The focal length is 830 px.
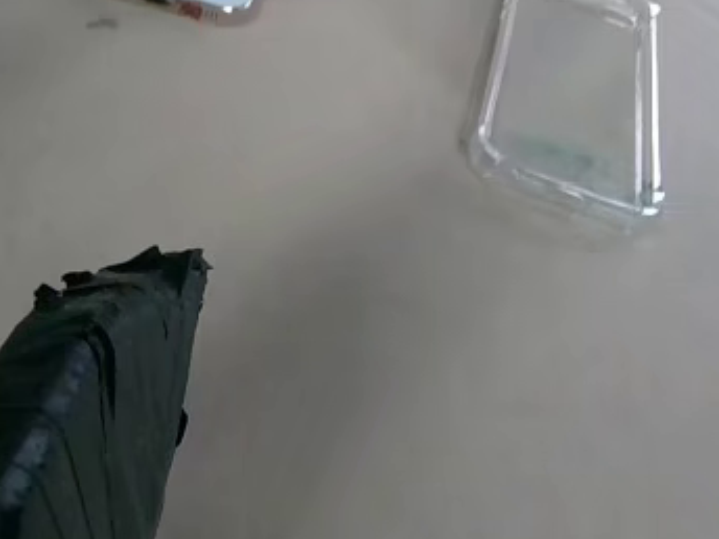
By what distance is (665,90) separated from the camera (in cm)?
26.5

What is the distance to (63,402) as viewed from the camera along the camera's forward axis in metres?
0.07

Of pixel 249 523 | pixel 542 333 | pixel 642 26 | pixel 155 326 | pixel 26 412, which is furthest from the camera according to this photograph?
pixel 642 26

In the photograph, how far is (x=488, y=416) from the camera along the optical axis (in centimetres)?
18.4

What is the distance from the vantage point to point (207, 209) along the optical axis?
199 mm

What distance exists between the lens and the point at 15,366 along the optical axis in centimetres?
6.9

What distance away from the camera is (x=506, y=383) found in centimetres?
19.0

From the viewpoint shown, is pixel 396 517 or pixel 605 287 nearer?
pixel 396 517

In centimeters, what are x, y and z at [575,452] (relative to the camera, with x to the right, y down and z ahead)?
(4.8, 4.0, 18.3)

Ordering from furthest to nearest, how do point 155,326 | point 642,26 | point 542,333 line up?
point 642,26 → point 542,333 → point 155,326

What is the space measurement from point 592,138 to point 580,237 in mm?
39

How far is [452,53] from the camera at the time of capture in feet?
0.83

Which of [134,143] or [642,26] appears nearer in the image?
[134,143]

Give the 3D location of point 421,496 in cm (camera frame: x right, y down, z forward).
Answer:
(1.3, 4.6, 17.0)

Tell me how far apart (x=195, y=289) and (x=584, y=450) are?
115mm

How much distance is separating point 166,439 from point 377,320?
10.3 centimetres

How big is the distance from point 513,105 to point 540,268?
5.9 centimetres

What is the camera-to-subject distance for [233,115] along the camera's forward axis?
8.65 inches

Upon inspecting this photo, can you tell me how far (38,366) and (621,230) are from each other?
18.5 centimetres

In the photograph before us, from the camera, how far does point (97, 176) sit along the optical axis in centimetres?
19.8

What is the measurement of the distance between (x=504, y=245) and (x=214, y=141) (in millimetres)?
80

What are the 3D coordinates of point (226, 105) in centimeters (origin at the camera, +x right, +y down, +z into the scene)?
(-3.5, -4.4, 22.2)
